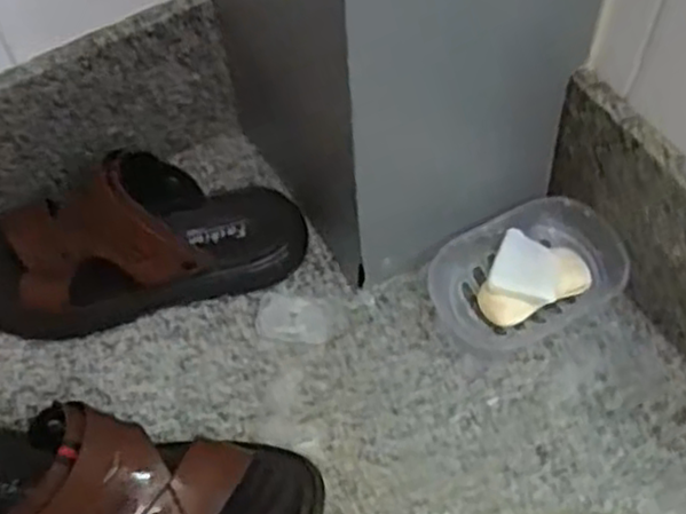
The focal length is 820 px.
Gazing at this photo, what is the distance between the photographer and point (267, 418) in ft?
2.041

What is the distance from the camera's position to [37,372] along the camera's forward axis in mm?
644

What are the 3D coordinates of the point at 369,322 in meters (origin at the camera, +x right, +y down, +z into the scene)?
(0.021, 0.053, 0.663)

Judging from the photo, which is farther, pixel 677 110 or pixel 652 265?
pixel 677 110

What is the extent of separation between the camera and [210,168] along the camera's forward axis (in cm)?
76.8

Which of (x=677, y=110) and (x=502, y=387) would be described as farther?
(x=677, y=110)

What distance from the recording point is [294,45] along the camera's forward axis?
32.18 inches

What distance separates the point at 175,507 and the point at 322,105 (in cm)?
49.5

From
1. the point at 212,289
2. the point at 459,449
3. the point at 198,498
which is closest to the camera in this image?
the point at 198,498

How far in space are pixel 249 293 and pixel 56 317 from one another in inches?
6.13

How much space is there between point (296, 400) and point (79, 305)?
191 mm

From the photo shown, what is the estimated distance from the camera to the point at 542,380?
63.2 centimetres

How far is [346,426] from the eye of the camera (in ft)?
2.031

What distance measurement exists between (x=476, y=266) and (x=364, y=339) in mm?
106

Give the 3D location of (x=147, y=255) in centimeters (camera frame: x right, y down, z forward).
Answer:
(-15.1, -0.1, 63.1)

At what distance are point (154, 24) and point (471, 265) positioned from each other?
311 millimetres

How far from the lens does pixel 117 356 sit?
0.651m

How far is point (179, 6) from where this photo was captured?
65.0cm

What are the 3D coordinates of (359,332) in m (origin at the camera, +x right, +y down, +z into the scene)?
(0.013, 0.061, 0.659)

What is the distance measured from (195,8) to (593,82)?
0.313 metres

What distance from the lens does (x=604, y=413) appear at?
618mm

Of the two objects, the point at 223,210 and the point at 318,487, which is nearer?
the point at 318,487

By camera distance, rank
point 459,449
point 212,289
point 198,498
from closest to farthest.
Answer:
point 198,498 < point 459,449 < point 212,289
